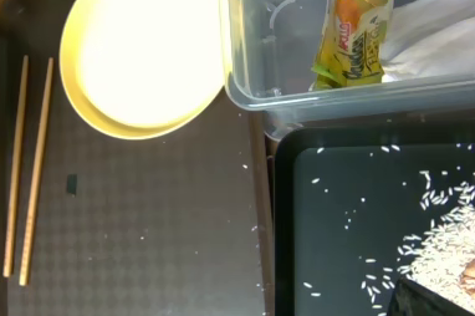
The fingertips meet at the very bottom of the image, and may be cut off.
**Question:** what depth is the black tray at column 325, row 250 at
Measure in cm. Tell me briefly.
**Answer:** Somewhere near 31.5 cm.

**Question:** what depth is the yellow plate at column 142, row 62 at
Measure in cm. Tell me briefly.
**Answer:** Somewhere near 39.0 cm.

**Question:** How far does the black tray at column 325, row 250 sit to either side of the jaws, in cm? Tell me briefly.
**Answer:** It's 10.9 cm right.

**Question:** To get my fingers lined up with the yellow plate at column 142, row 62, which way and how far do I move sideways, in cm? Tell me briefly.
**Answer:** That's 4.3 cm left.

